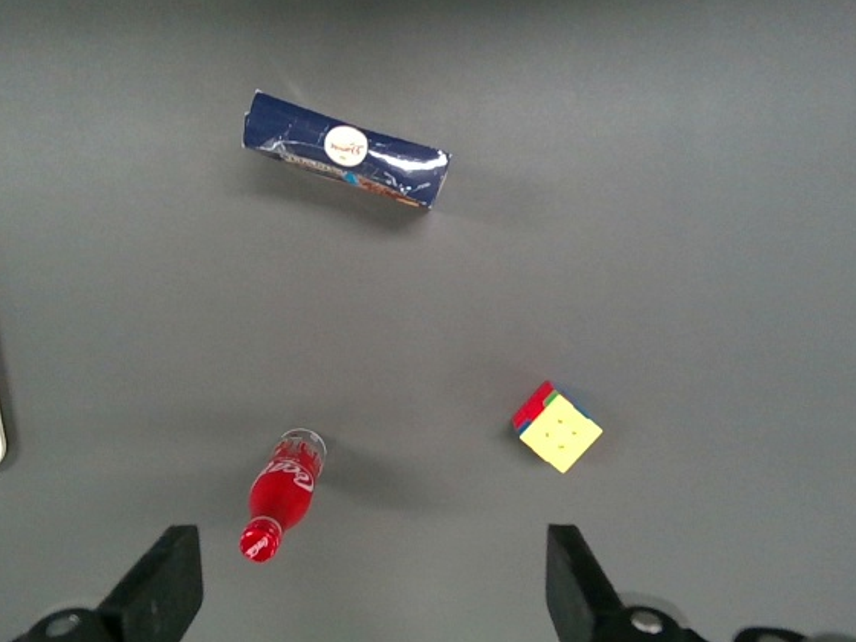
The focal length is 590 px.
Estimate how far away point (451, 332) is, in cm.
59.4
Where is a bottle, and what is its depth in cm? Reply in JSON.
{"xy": [280, 497], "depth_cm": 49.0}
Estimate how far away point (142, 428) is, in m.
0.617
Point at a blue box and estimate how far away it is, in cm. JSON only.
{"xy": [389, 165], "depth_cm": 44.7}
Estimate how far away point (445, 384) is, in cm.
60.3
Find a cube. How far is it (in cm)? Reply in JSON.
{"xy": [552, 425], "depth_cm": 55.3}
